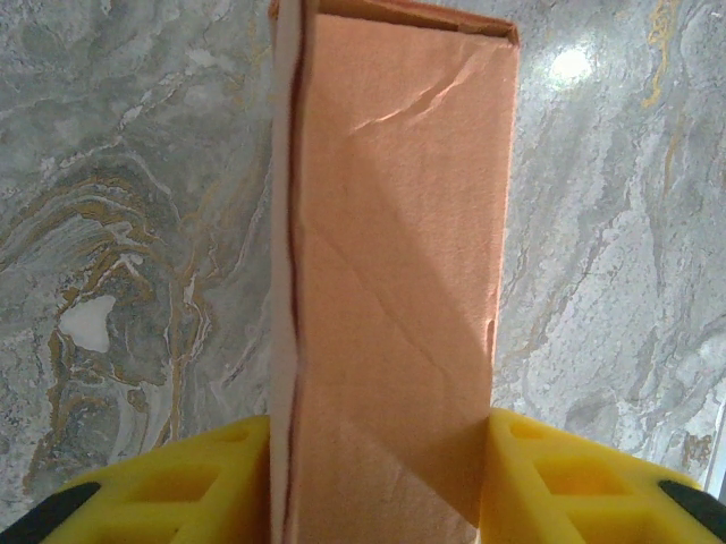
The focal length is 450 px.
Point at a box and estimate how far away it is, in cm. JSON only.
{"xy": [394, 107], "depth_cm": 7.2}
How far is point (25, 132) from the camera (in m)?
0.151
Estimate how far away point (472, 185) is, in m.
0.076
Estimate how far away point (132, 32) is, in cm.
15.4
